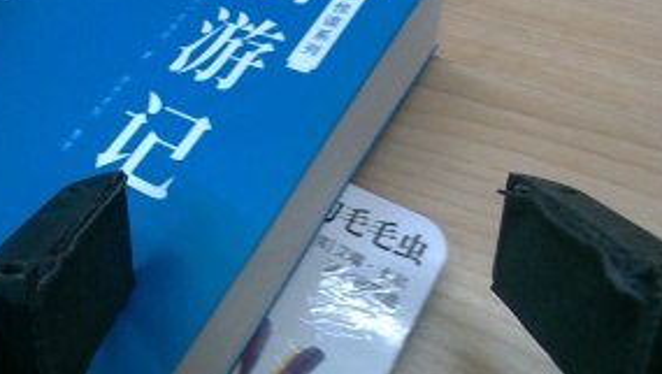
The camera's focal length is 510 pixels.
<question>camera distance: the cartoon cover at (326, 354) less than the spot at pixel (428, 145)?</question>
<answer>yes</answer>
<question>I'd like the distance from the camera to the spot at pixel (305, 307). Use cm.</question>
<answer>It's 12.8 cm away.</answer>
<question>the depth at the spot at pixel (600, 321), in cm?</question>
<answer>7.3 cm.</answer>
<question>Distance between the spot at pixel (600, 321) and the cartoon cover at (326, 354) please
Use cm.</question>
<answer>Best guess: 6.5 cm.</answer>
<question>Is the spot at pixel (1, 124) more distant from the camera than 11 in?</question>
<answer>no</answer>
